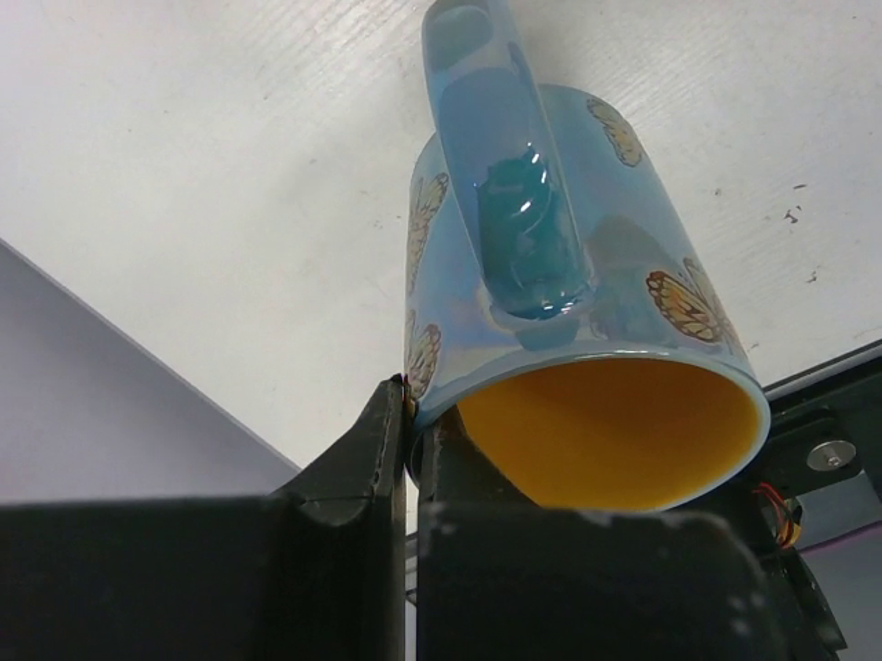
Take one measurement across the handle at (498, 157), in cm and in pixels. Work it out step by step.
Real size ≈ 1.8 cm
Edge pixels: (450, 171), (552, 143)
Apparent size = √((552 − 450)² + (171 − 143)²) = 106 px
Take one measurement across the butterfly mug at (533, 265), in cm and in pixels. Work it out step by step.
Real size ≈ 7.4 cm
Edge pixels: (406, 328), (667, 200)
Apparent size = √((667 − 406)² + (328 − 200)²) = 291 px
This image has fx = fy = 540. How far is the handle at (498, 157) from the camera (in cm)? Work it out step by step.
Distance = focal length × real size ÷ apparent size = 540 × 1.8 ÷ 106 = 9.2 cm
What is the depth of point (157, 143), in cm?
27.6
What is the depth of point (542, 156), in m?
0.090
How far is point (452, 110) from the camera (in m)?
0.095
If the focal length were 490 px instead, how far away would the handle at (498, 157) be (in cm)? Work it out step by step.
Distance = focal length × real size ÷ apparent size = 490 × 1.8 ÷ 106 = 8.3 cm
